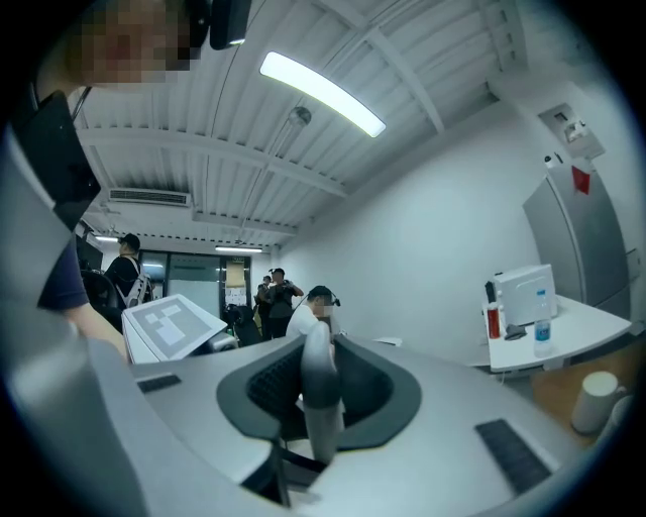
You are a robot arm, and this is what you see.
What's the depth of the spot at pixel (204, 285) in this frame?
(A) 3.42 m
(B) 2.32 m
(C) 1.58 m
A
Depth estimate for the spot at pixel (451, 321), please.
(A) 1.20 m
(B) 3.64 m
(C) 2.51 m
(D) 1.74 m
A
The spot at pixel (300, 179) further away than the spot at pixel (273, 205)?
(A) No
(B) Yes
A
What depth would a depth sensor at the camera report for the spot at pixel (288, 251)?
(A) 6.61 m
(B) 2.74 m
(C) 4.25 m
C
